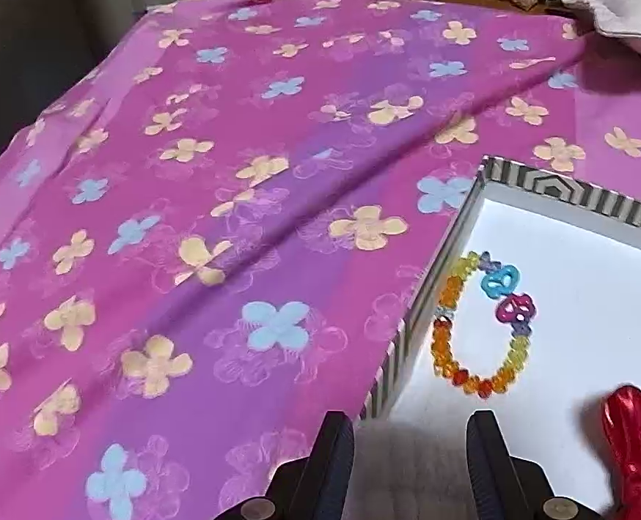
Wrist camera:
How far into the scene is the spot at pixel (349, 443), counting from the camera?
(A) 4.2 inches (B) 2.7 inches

A

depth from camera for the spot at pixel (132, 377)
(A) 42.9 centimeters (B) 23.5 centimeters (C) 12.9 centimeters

B

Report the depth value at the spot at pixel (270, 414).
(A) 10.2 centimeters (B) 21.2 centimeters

B

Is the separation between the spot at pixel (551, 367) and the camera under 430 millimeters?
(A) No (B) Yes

B

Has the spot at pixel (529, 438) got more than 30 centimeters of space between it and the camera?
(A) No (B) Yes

A

